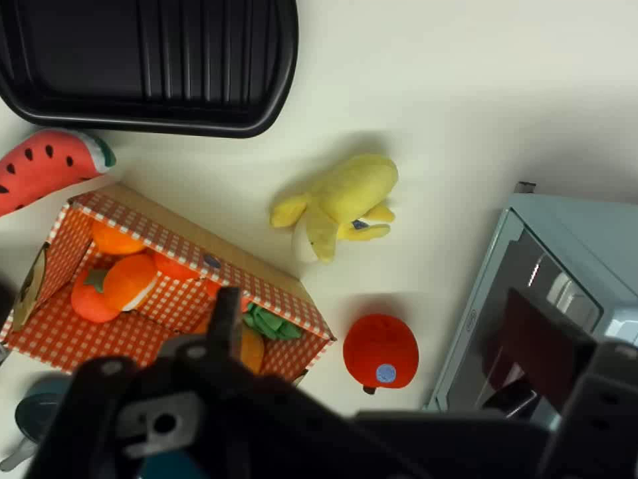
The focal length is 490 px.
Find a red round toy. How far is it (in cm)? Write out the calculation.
Position in the image: (381, 351)
Edge pixels: (343, 358), (417, 345)
Size in the image = sqrt((417 - 343)^2 + (358 - 345)^2) = 75 px
True size: about 8.0 cm
Depth = focal length * true size / size in the image = 490 * 8.0 / 75 = 52.3 cm
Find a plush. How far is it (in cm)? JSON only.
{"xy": [252, 349], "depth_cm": 50.4}
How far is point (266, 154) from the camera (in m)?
0.46
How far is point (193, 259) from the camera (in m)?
0.42
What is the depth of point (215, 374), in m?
0.11
